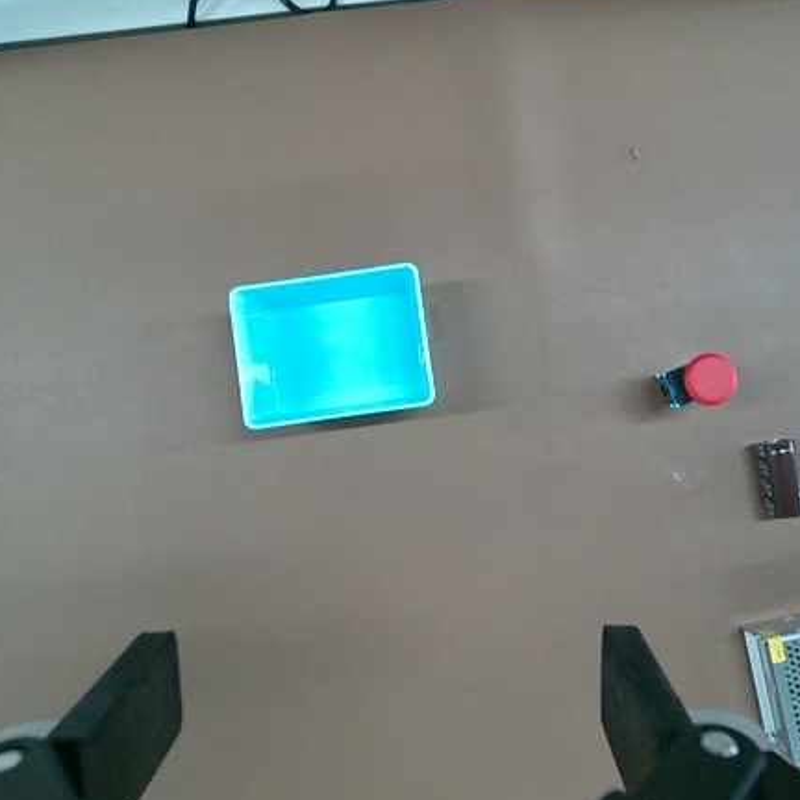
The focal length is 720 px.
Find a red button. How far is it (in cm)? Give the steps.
Position in the image: (712, 375)
Edges: (684, 378), (737, 378)
Apparent size = 737 − 684 = 53 px
Physical size ≈ 3.9 cm
Depth = focal length × physical size ÷ apparent size = 720 × 3.9 ÷ 53 = 53.0 cm
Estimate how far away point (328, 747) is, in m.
0.588
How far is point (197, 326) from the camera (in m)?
0.610
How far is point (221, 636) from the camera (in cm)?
59.4
